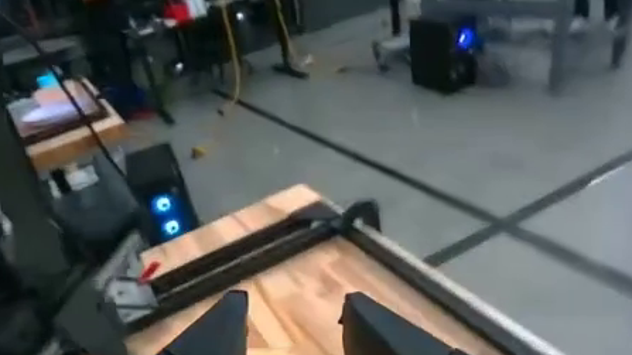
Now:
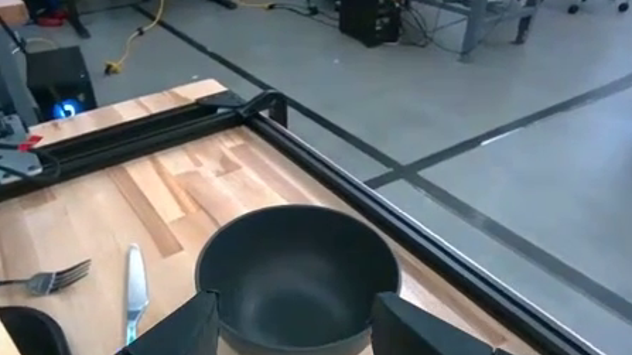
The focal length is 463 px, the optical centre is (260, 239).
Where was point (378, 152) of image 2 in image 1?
[471, 207]
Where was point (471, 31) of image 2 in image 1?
[557, 65]
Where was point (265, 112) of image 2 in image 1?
[359, 220]
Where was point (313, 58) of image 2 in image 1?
[389, 116]
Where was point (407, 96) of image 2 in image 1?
[495, 142]
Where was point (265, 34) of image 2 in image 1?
[338, 98]
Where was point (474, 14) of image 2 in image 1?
[557, 48]
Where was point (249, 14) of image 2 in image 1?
[321, 81]
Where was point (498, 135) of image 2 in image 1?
[609, 170]
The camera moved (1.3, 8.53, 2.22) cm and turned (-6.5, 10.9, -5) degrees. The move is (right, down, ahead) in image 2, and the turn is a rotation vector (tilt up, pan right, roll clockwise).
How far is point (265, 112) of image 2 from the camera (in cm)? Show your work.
Same point in image 1: (359, 220)
Lens distortion: small
Corrected for the turn = (359, 220) rotated by (6.5, -10.9, 5) degrees = (274, 173)
Disparity in y = 173 - 112 = 61 px
Pixels from centre = 173 - 239 = -66 px
Depth = (focal length * move down - pixels from centre * move ahead) / disparity = (463 * 8.53 - (-66) * 2.22) / 61 = (3949.39 - (-146.52)) / 61 = 4095.91 / 61 = 67.1 cm
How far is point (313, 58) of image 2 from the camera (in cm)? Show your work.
Same point in image 1: (389, 116)
Lens distortion: small
Corrected for the turn = (389, 116) rotated by (6.5, -10.9, 5) degrees = (313, 71)
Disparity in y = 71 - 58 = 13 px
Pixels from centre = 71 - 239 = -168 px
Depth = (focal length * move down - pixels from centre * move ahead) / disparity = (463 * 8.53 - (-168) * 2.22) / 13 = (3949.39 - (-372.96)) / 13 = 4322.35 / 13 = 332.5 cm
